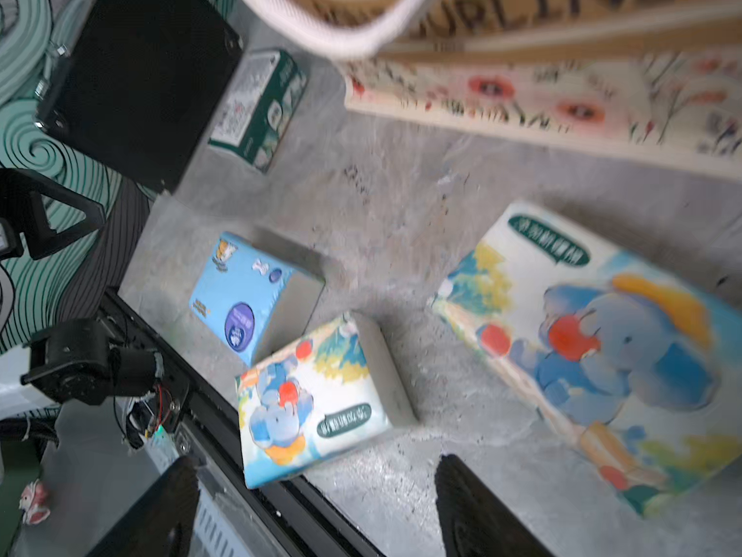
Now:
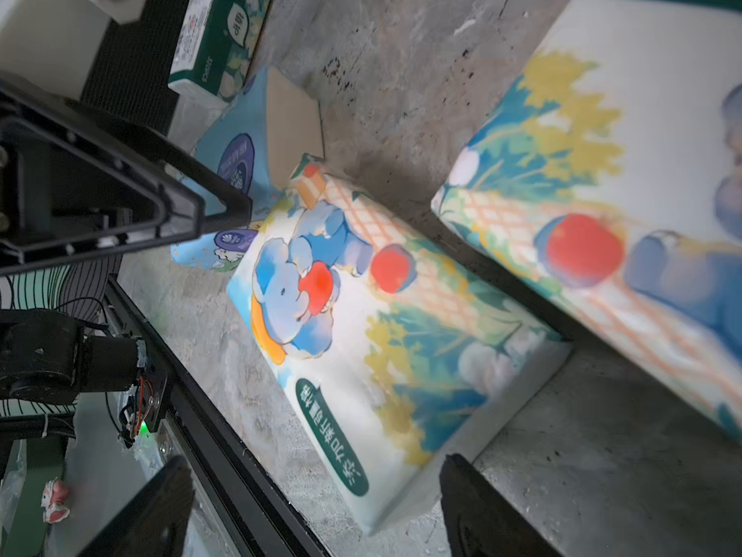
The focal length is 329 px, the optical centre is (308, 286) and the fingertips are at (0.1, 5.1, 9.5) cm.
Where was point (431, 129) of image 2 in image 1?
[420, 239]
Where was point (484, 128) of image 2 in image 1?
[456, 271]
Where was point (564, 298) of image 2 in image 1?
[487, 360]
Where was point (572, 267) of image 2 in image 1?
[491, 347]
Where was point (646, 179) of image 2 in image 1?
[519, 316]
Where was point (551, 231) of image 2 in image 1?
[483, 329]
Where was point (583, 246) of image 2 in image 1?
[495, 339]
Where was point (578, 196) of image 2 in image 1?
[494, 317]
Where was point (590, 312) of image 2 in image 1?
[497, 368]
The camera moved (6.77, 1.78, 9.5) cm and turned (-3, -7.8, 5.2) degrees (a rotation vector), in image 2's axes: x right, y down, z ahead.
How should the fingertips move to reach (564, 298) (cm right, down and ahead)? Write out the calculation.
Match in image 1: (487, 360)
Lens distortion: small, but non-square pixels can throw off triangulation
Estimated depth ≈ 8.7 cm
Right of the camera = (x − centre x) × depth / focal length = (564 − 308) × 8.7 / 329 = 6.8 cm
Down from the camera = (y − centre y) × depth / focal length = (298 − 286) × 8.7 / 329 = 0.3 cm
Offset = (right, down, depth) − fingertips = (6.8, 0.3, 8.7) − (0.1, 5.1, 9.5) = (6.7, -4.8, -0.8) cm
Between the fingers? no
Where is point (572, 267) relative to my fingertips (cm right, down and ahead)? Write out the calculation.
Match in image 1: (491, 347)
Lens distortion: small, but non-square pixels can throw off triangulation
Estimated depth ≈ 8.6 cm
Right of the camera = (x − centre x) × depth / focal length = (572 − 308) × 8.6 / 329 = 6.9 cm
Down from the camera = (y − centre y) × depth / focal length = (267 − 286) × 8.6 / 329 = -0.5 cm
Offset = (right, down, depth) − fingertips = (6.9, -0.5, 8.6) − (0.1, 5.1, 9.5) = (6.8, -5.6, -0.9) cm
Between the fingers? no
